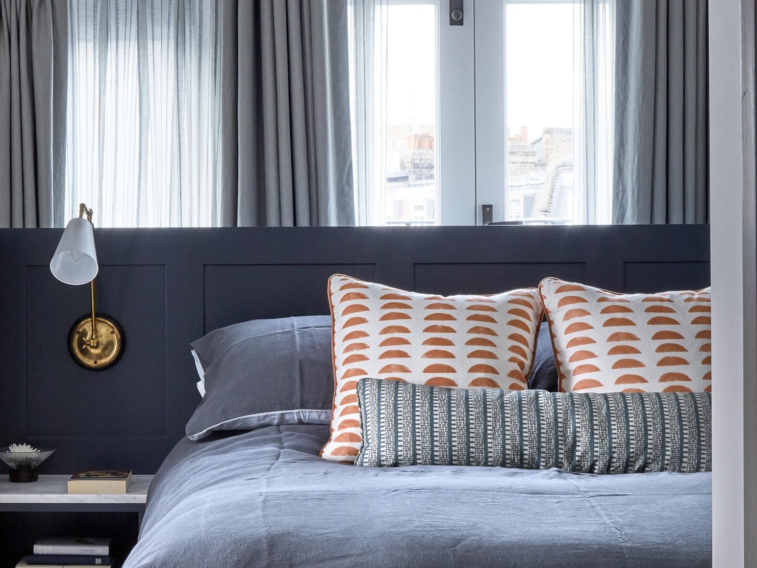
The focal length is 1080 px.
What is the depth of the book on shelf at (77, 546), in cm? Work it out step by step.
Edge pixels: (33, 545), (110, 547)
Actual span ≈ 20.1 cm
Apparent span = √((110 - 33)² + (547 - 545)²) = 77 px
Depth = focal length · actual span / apparent span = 1080 · 20.1 / 77 = 281.9 cm
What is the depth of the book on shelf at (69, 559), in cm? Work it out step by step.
Edge pixels: (27, 559), (112, 560)
Actual span ≈ 22.1 cm
Apparent span = √((112 - 27)² + (560 - 559)²) = 85 px
Depth = focal length · actual span / apparent span = 1080 · 22.1 / 85 = 280.8 cm
